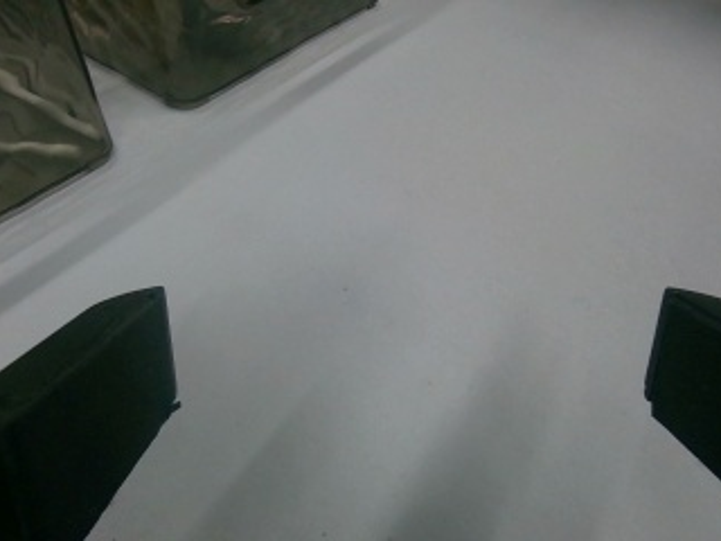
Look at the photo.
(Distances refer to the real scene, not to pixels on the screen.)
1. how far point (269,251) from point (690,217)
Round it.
17 cm.
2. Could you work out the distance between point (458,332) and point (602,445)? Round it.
5 cm.
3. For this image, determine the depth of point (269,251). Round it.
16 cm.
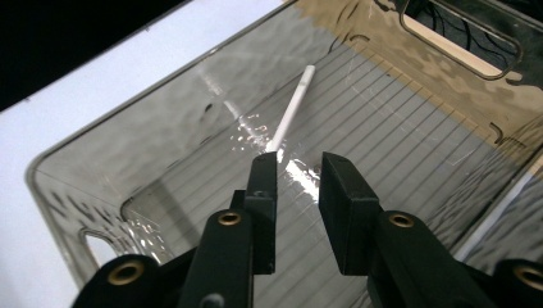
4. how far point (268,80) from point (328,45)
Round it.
7 cm.
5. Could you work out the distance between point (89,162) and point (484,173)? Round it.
25 cm.
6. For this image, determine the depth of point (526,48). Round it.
17 cm.
